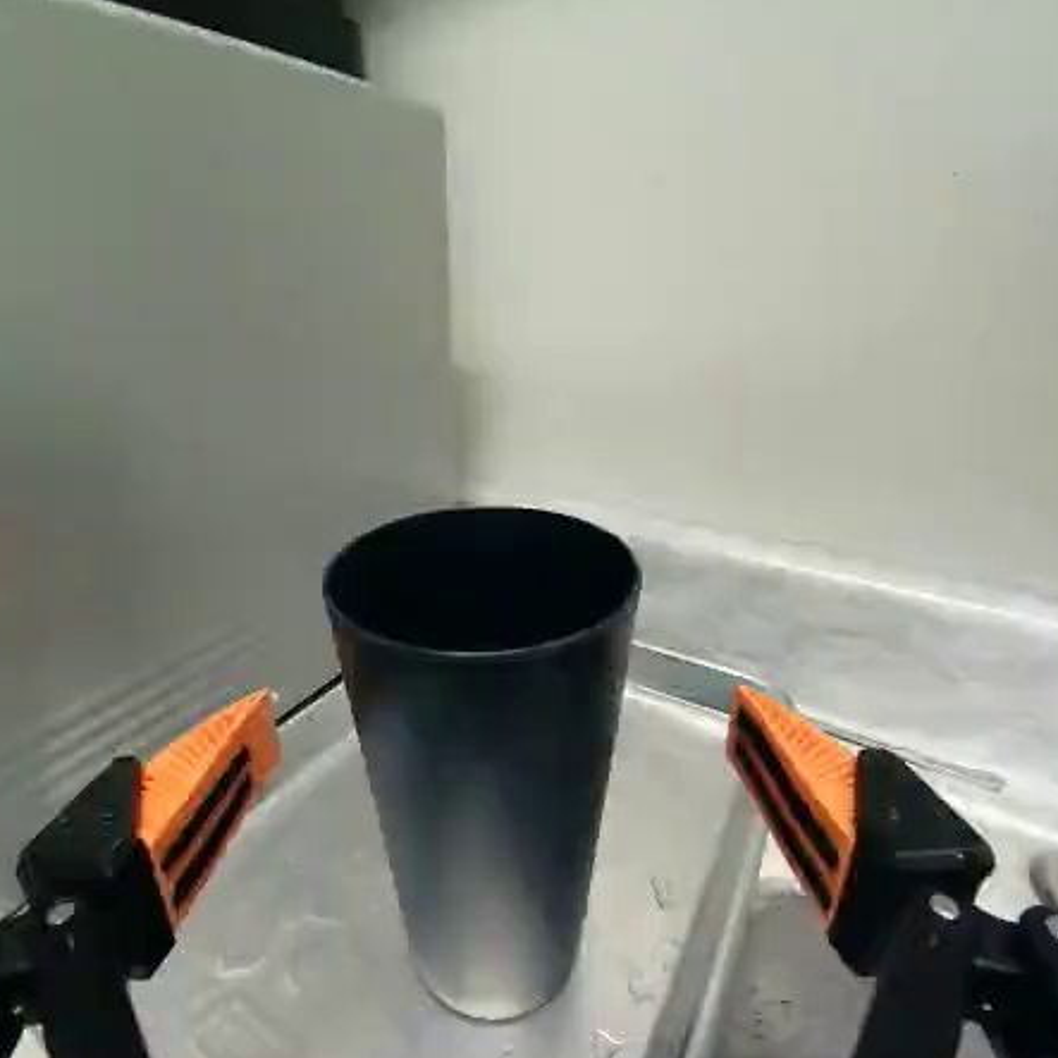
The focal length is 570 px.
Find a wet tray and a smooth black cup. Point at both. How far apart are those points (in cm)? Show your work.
Wet tray: at (273, 994), depth ≈ 21.6 cm
Smooth black cup: at (490, 801), depth ≈ 14.6 cm
Offset across the image ≈ 13.1 cm
Depth offset = 21.6 - 14.6 = 7.0 cm
Total distance = √(offset across the image² + depth offset²) = √(13.1² + 7.0²) = 14.9 cm
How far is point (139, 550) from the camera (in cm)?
21.6
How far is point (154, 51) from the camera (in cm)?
18.2
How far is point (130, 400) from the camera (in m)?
0.20
